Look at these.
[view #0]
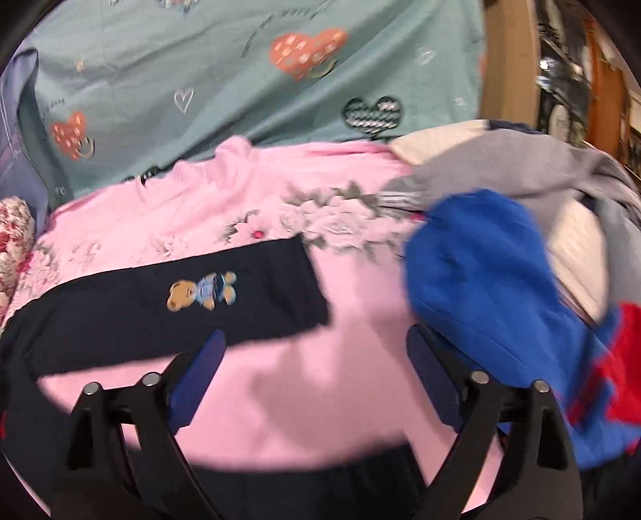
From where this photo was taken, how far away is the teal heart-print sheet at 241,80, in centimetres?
37.6

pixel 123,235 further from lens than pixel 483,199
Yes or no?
Yes.

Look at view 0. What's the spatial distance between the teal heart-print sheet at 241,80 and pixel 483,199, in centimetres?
46.9

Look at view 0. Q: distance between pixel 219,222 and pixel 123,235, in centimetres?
18.0

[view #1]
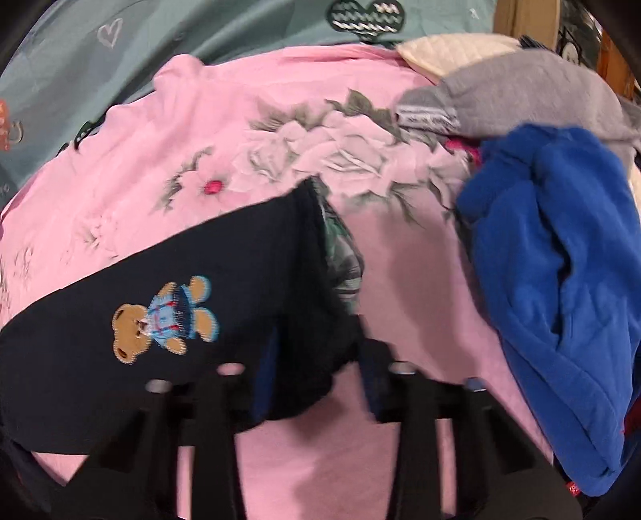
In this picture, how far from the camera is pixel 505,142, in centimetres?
11.1

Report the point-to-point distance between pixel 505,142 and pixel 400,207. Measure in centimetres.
9.1

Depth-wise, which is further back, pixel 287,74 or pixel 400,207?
pixel 287,74

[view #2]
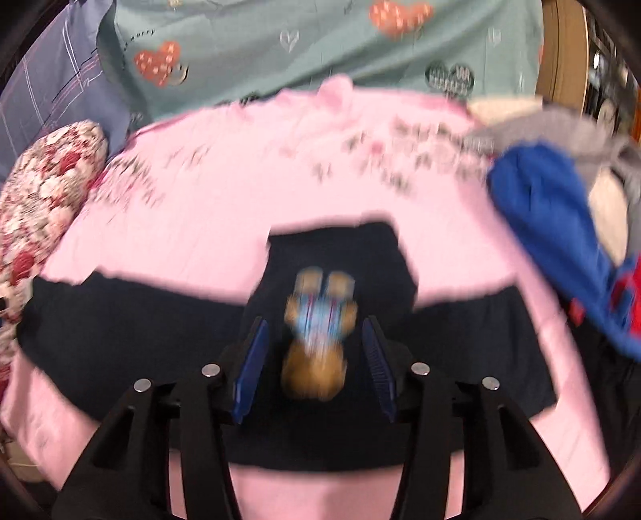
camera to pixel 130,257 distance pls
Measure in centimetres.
26.9

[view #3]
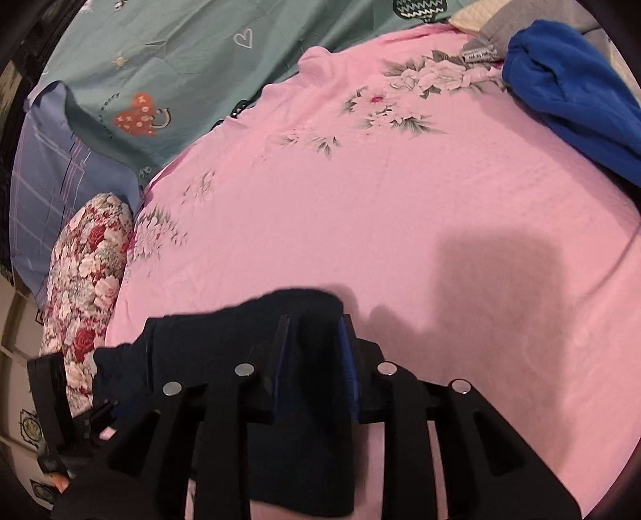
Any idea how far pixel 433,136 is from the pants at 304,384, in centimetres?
24.5

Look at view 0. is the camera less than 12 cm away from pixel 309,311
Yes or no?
No.

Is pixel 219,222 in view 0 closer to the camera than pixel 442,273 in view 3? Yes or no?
No.

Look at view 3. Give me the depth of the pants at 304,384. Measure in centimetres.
12.6

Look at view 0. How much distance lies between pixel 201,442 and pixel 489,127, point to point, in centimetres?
59.9

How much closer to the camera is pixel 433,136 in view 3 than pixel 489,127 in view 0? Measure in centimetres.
11.9

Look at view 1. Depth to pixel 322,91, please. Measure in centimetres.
21.2

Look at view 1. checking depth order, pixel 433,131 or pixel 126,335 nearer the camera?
pixel 126,335

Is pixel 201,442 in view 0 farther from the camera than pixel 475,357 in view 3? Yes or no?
Yes.

